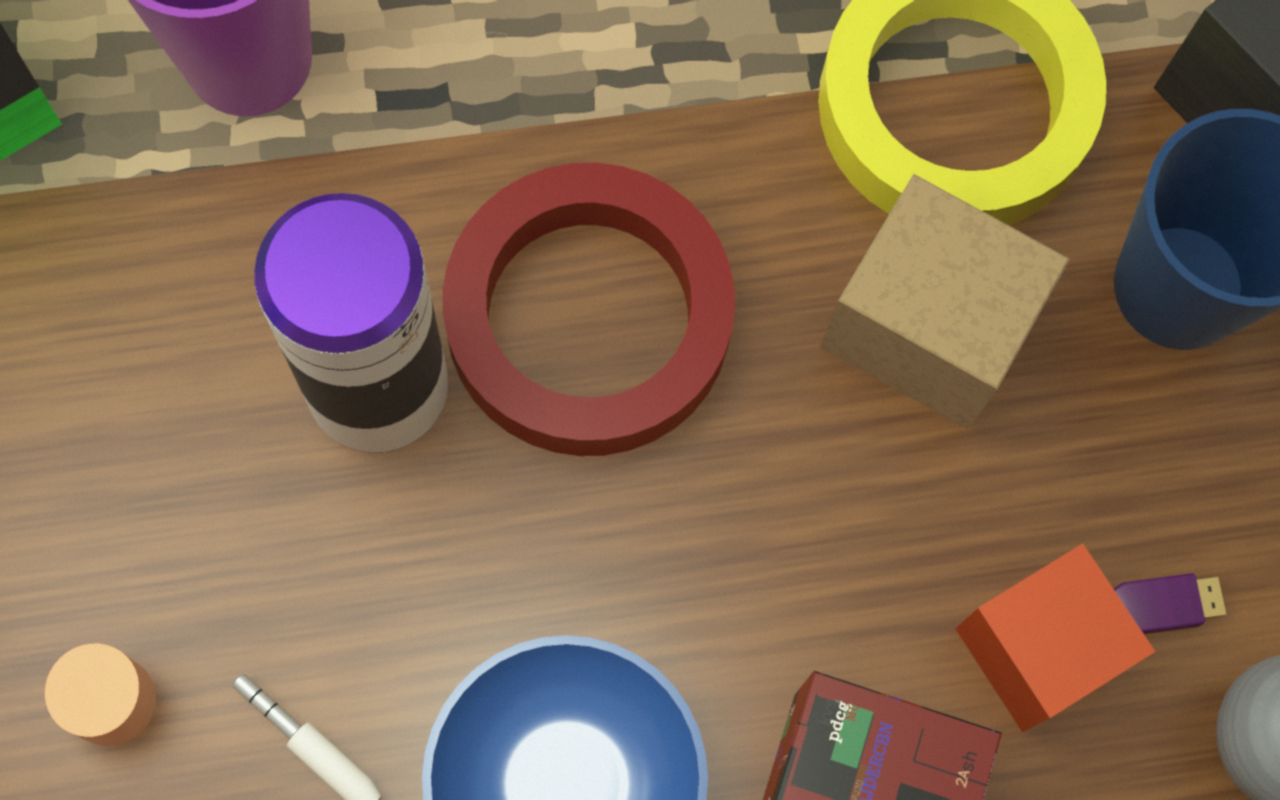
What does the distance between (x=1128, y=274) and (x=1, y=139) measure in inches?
16.78

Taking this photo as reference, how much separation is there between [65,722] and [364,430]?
0.468ft

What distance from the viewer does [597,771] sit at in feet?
2.35

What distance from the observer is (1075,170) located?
77.5cm

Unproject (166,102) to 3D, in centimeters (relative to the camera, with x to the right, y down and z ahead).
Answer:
(-18.5, -11.6, 78.4)

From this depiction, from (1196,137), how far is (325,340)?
12.43 inches

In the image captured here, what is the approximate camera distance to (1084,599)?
2.284 ft

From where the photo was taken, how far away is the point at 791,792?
0.66m

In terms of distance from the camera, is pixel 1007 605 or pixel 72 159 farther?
pixel 72 159

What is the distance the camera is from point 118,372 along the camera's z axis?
75.4 cm

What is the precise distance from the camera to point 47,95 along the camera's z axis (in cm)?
78.4

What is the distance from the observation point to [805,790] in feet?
2.16

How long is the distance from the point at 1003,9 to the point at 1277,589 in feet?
0.81

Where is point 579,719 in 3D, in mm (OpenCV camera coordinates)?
(-22, 115, 720)

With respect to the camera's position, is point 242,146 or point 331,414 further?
point 242,146

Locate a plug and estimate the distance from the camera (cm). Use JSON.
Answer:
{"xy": [311, 746], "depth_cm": 70.7}

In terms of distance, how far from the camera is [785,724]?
72.5 cm
